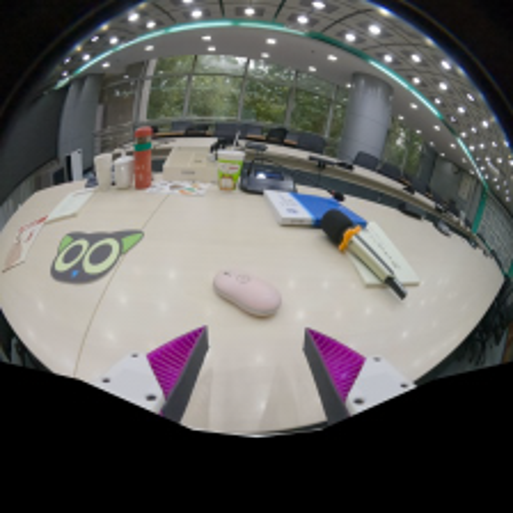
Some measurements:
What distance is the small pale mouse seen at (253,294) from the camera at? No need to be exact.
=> Roughly 27 centimeters.
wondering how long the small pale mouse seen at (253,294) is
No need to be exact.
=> Probably 10 centimeters.
